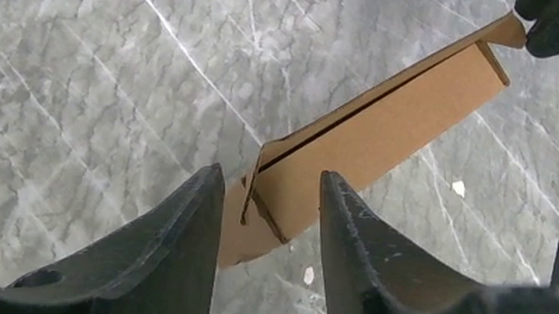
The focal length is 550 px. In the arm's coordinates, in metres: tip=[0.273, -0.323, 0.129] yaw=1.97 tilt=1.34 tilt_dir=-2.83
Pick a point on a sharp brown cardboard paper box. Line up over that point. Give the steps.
Sharp brown cardboard paper box: pixel (359, 141)
Spot straight below the gripper: (234, 218)
Offset right in the image ≈ 0.043 m
Offset up in the image ≈ 0.030 m
Image right, in the arm's axes = (cos(yaw), sin(yaw)) = (cos(1.97), sin(1.97)) = (-0.389, 0.921)
Image up, in the arm's axes = (-sin(yaw), cos(yaw)) = (-0.921, -0.389)
Move = offset right × image right + offset up × image up = 0.043 × (-0.389, 0.921) + 0.030 × (-0.921, -0.389) = (-0.044, 0.028) m
New position = tip + move = (0.273, -0.323) + (-0.044, 0.028) = (0.229, -0.295) m
Length of the move = √((-0.044)² + 0.028²) = 0.052 m
Lined up to begin with (within 0.02 m)? 0.052 ≥ 0.02, so no
